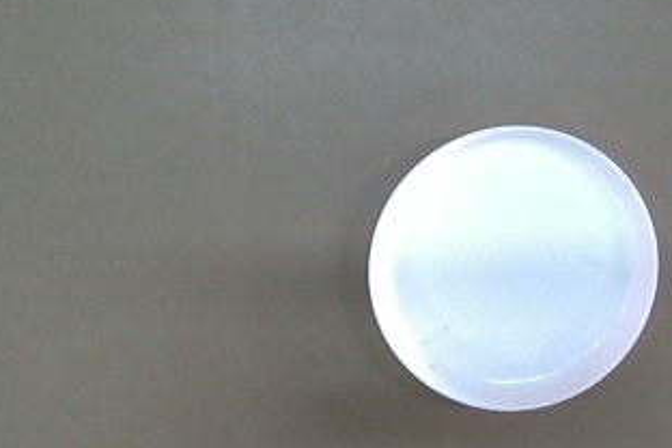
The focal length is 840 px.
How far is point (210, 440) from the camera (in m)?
0.582
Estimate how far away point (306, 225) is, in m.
0.545
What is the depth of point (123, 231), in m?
0.547
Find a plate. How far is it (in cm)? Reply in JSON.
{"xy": [515, 242], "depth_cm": 54.0}
